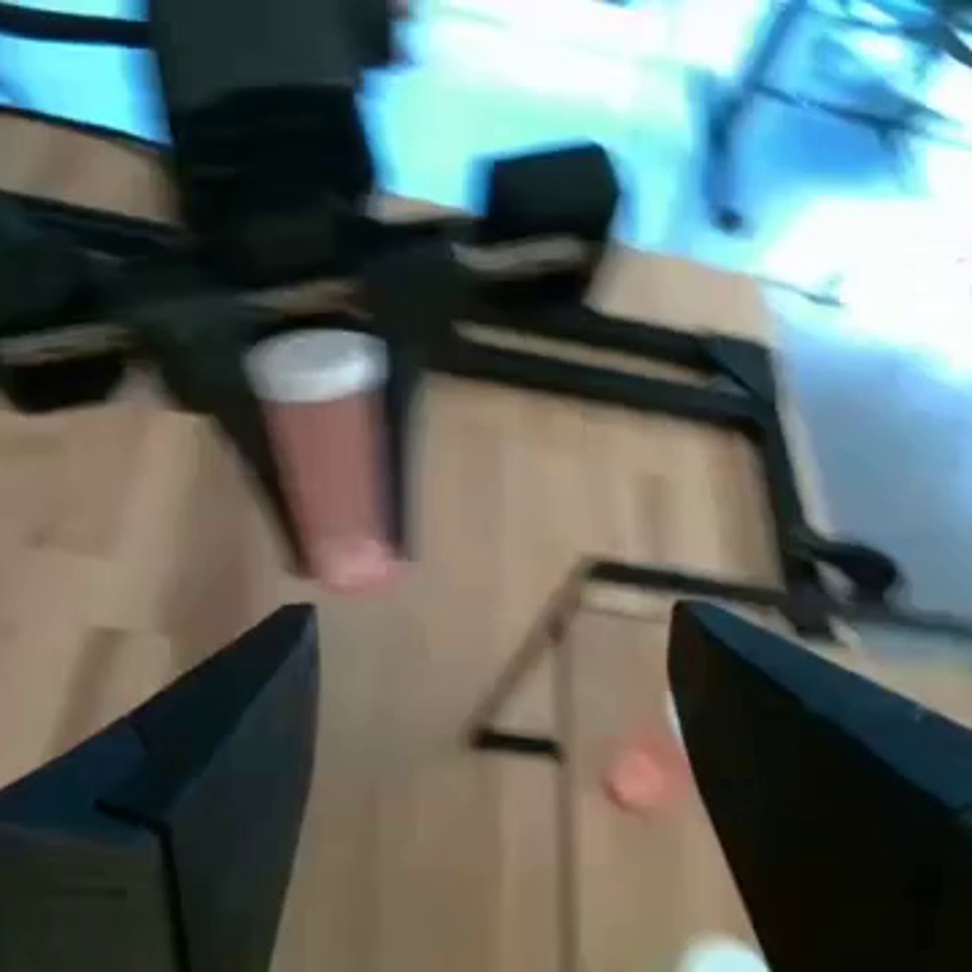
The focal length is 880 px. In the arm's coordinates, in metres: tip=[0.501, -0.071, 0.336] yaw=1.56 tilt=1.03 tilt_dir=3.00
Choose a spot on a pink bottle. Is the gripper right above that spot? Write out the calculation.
Pink bottle: at (314, 368)
Spot straight below the gripper: below the picture
Error right in the picture ≈ -0.025 m
Error up in the picture ≈ 0.110 m
Picture right, in the arm's axes = (cos(yaw), sin(yaw)) = (cos(1.56), sin(1.56)) = (0.011, 1.000)
Picture up, in the arm's axes = (-sin(yaw), cos(yaw)) = (-1.000, 0.011)
Move = error right · picture right + error up · picture up = -0.025 · (0.011, 1.000) + 0.110 · (-1.000, 0.011) = (-0.110, -0.024) m
Goal = tip + move = (0.501, -0.071) + (-0.110, -0.024) = (0.391, -0.095) m
Distance to move = √((-0.110)² + (-0.024)²) = 0.113 m
Lined up (within 0.02 m)? 0.113 ≥ 0.02, so no
